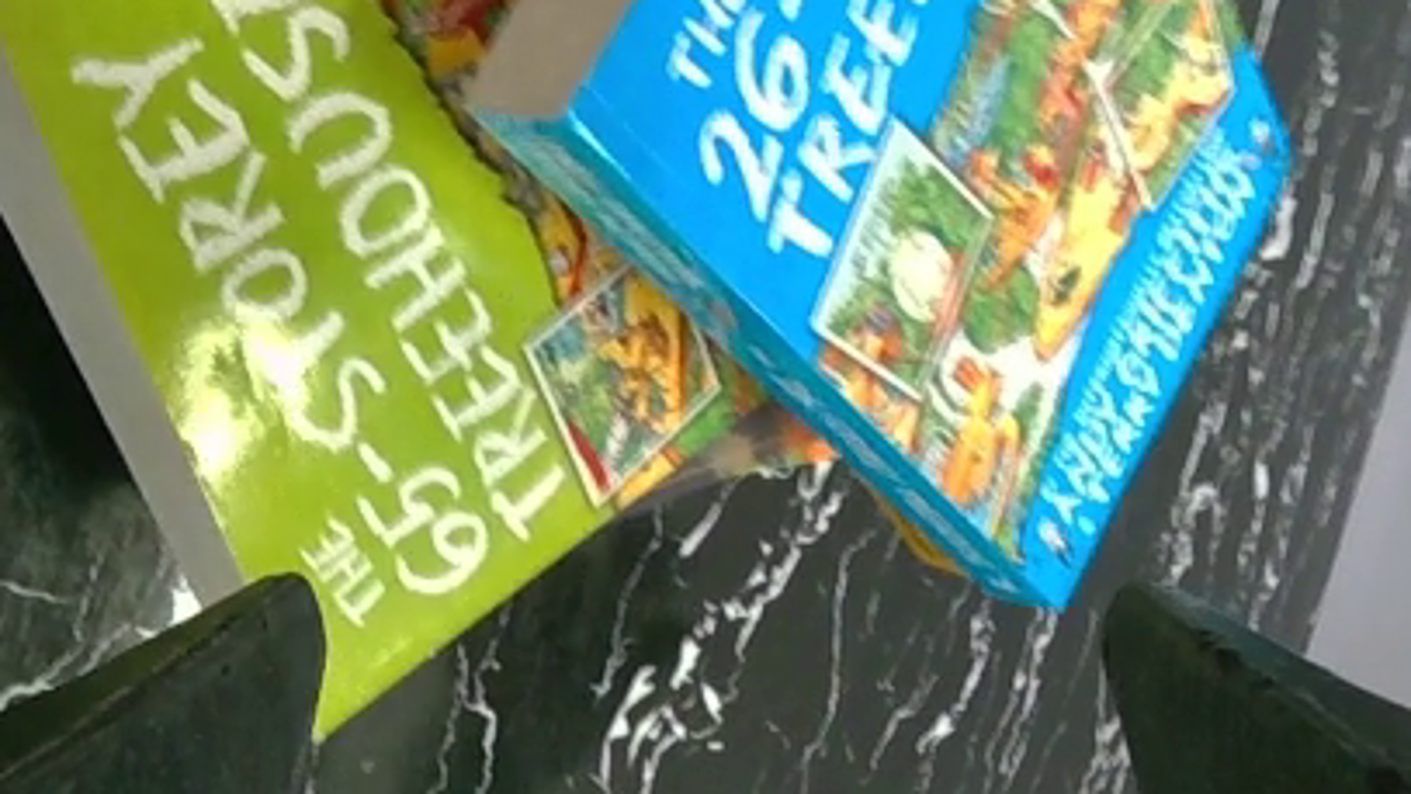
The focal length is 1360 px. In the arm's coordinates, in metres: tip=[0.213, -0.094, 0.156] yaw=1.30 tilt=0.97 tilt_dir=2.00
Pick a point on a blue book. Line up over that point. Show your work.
Blue book: at (878, 50)
Going straight down, the gripper lands at: (305, 434)
Offset right in the image ≈ 0.081 m
Offset up in the image ≈ 0.056 m
Image right, in the arm's axes = (cos(yaw), sin(yaw)) = (cos(1.30), sin(1.30)) = (0.267, 0.964)
Image up, in the arm's axes = (-sin(yaw), cos(yaw)) = (-0.964, 0.267)
Move = offset right · image right + offset up · image up = 0.081 · (0.267, 0.964) + 0.056 · (-0.964, 0.267) = (-0.032, 0.093) m
Target = tip + move = (0.213, -0.094) + (-0.032, 0.093) = (0.181, -0.001) m
Distance to move = √((-0.032)² + 0.093²) = 0.098 m
Already lined up (within 0.02 m)? 0.098 ≥ 0.02, so no
